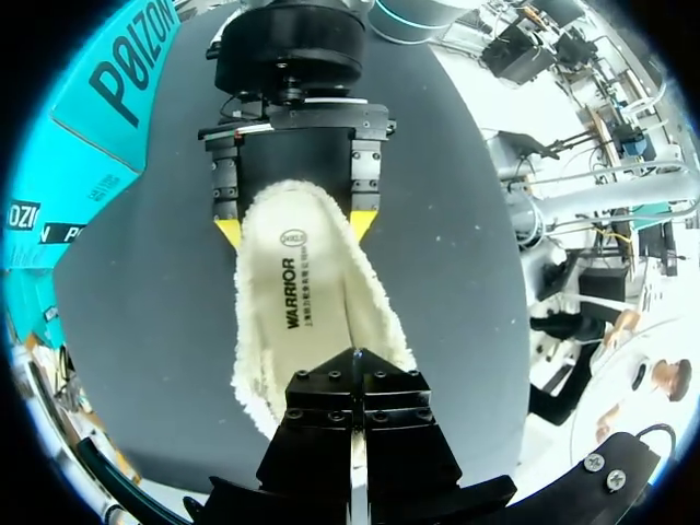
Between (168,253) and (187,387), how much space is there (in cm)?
13.1

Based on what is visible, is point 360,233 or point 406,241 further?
point 406,241

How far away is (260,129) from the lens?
0.125 m

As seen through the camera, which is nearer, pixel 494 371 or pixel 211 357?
pixel 211 357

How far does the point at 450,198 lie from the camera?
0.698ft

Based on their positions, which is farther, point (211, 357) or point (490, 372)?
point (490, 372)

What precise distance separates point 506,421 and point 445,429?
141 mm

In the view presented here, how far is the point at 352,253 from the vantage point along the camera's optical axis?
15.0 cm

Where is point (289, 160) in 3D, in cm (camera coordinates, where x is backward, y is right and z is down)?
(-18.1, -5.7, -9.5)

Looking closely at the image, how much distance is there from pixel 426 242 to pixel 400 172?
7.0 cm

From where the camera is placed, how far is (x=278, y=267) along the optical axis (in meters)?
0.149

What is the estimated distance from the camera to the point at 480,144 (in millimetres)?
224

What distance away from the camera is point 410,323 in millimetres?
205

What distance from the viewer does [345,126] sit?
12.5 cm

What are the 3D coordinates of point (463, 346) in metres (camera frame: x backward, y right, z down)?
(-0.219, 0.115, 0.083)

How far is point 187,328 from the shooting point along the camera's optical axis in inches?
6.44

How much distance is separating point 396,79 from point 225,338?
32.9cm

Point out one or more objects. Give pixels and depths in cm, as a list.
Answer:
- printed insole (301, 317): 15.9 cm
